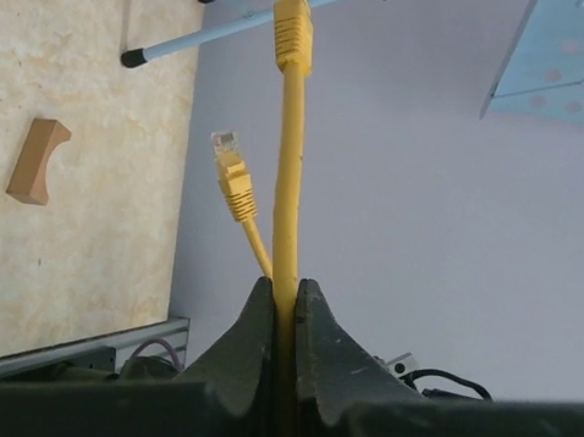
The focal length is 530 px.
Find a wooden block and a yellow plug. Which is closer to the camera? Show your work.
Wooden block: at (48, 132), depth ≈ 47.1 cm
Yellow plug: at (235, 177), depth ≈ 24.5 cm
Compare the depths: 24.5 < 47.1
Closer to the camera: yellow plug
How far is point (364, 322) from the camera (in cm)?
76.8
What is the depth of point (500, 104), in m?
0.65
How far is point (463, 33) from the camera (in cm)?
76.0
